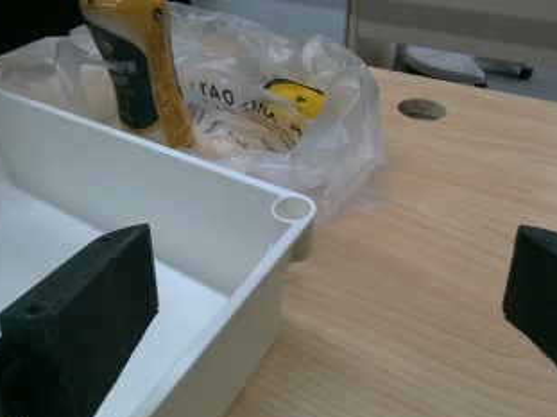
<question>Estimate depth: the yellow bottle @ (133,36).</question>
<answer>27.6 centimetres</answer>
